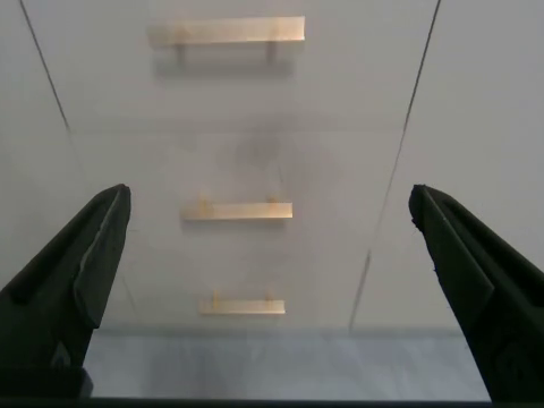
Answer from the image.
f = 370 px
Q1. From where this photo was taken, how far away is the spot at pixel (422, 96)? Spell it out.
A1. Forty-two centimetres.

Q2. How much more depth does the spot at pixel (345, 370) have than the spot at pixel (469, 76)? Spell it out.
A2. Thirty centimetres.

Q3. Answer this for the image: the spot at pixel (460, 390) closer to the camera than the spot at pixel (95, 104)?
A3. No.

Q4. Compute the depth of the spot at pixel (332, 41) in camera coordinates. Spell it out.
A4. Thirty-seven centimetres.

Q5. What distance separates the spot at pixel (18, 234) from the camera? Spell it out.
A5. Fifty-four centimetres.

